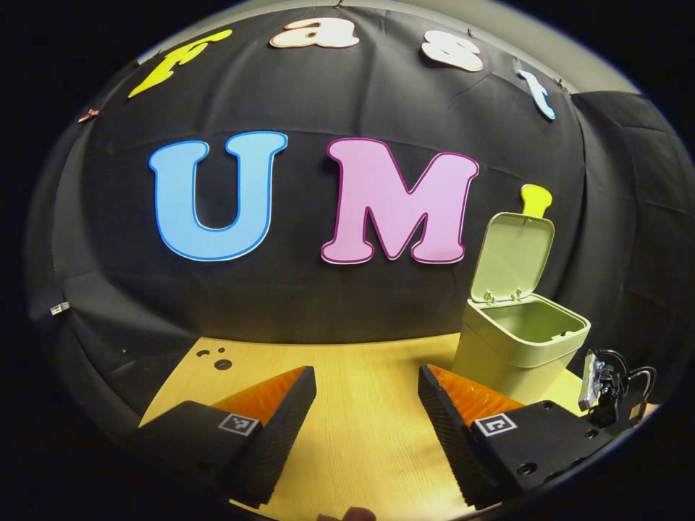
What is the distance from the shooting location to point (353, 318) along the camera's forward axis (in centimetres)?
61.4

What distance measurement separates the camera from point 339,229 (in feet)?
1.609

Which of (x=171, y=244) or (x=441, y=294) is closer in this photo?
(x=171, y=244)

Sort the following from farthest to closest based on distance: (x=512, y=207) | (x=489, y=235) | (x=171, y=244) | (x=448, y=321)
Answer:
(x=448, y=321)
(x=512, y=207)
(x=171, y=244)
(x=489, y=235)

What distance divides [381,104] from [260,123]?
0.262 metres

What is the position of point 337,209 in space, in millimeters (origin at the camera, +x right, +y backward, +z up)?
(-23, -478, 122)

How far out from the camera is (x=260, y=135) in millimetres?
376

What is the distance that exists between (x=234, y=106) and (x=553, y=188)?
1.013m

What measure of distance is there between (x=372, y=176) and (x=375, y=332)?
19.15 inches

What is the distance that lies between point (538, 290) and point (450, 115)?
2.554ft

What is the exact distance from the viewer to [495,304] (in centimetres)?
40.7

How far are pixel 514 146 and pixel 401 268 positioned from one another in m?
0.546

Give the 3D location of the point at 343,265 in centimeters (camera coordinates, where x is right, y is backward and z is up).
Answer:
(-0.9, -53.5, -1.4)

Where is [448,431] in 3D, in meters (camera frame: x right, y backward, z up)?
(0.043, -0.068, -0.087)

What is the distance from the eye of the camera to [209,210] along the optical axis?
41.3 cm

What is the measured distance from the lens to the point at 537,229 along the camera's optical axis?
36.4 centimetres

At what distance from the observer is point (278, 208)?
0.450 meters

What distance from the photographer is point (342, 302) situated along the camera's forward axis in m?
0.583

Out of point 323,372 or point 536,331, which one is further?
point 323,372

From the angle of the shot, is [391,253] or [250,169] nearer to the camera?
[250,169]

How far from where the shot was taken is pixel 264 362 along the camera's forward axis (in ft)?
1.854

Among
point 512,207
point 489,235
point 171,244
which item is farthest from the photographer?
point 512,207

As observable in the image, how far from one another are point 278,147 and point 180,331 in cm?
67.1
